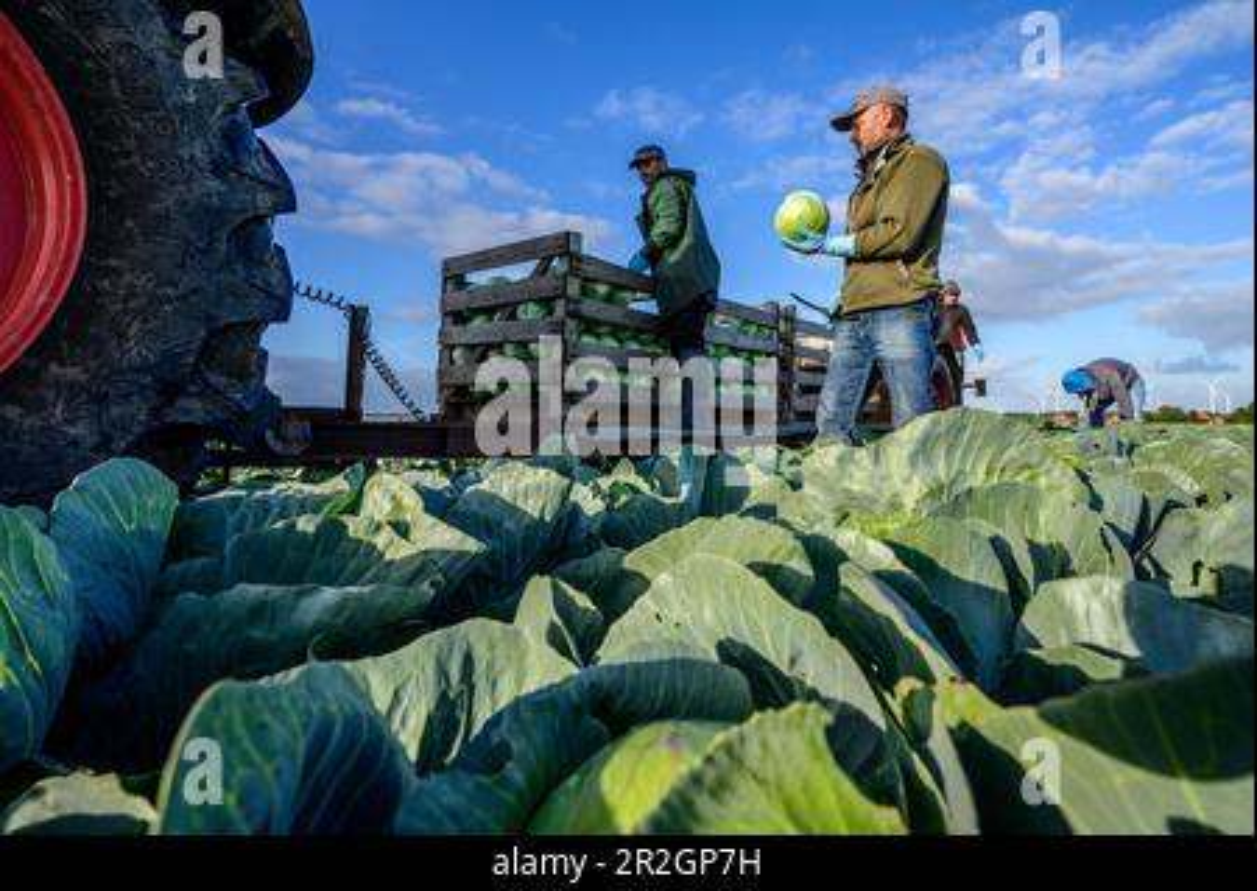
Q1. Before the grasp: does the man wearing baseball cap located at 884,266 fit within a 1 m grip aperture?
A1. yes

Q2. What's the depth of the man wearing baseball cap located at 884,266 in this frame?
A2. 4.56 m

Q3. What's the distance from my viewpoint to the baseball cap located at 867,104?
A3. 4.73 m

